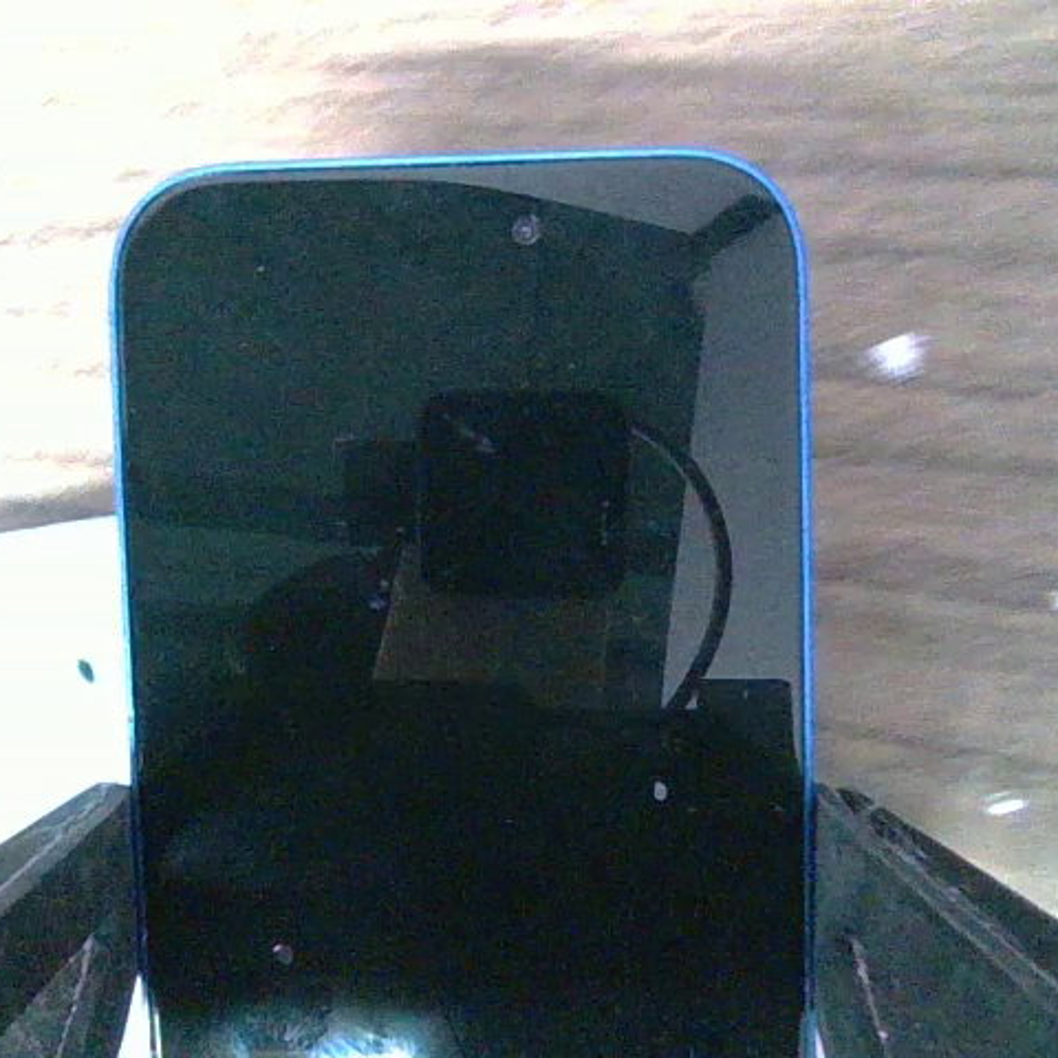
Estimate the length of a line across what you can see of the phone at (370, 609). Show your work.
Actual size ≈ 7.0 cm
Endpoints: (129, 614), (805, 602)
Apparent size = √((805 - 129)² + (614 - 602)²) = 676 px
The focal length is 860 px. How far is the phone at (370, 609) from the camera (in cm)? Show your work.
Distance = focal length · actual size / apparent size = 860 · 7.0 / 676 = 8.9 cm
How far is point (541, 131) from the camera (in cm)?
11.4
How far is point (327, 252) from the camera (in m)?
0.087
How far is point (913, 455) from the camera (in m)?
0.105
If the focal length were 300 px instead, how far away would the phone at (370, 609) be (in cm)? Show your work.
Distance = focal length · actual size / apparent size = 300 · 7.0 / 676 = 3.1 cm
